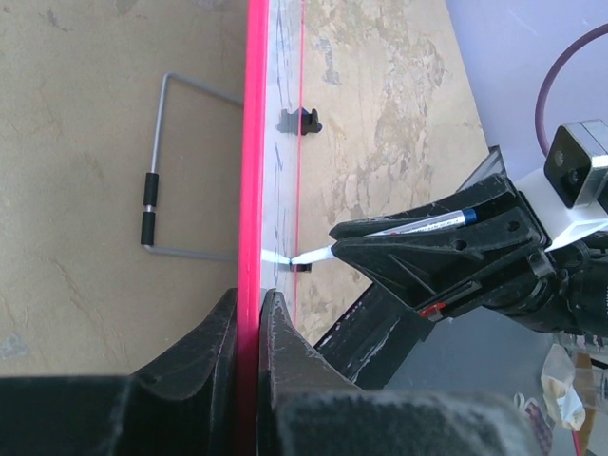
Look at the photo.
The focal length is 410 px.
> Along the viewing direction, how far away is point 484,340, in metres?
Roughly 0.700 metres.
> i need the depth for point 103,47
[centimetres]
Maybe 30.3 centimetres.
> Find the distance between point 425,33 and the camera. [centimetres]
Depth: 64.0 centimetres.
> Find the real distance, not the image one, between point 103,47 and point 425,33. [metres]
Roughly 0.505 metres.
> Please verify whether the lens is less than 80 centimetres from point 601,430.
No
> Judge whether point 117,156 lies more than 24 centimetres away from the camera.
Yes
